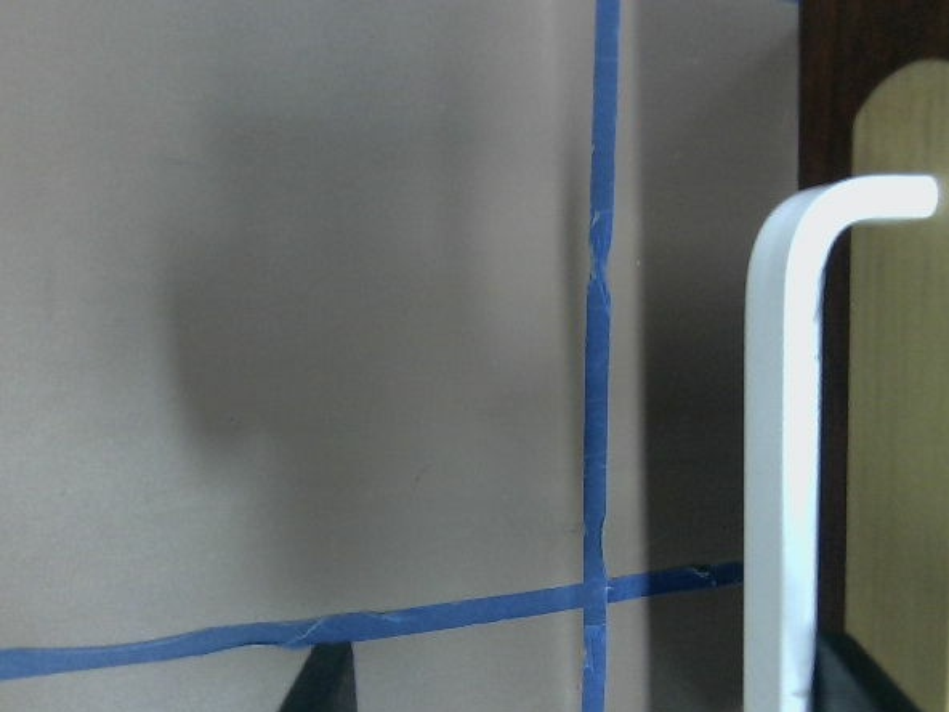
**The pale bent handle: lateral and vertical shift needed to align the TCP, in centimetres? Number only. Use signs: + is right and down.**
[+4.2, -8.8]

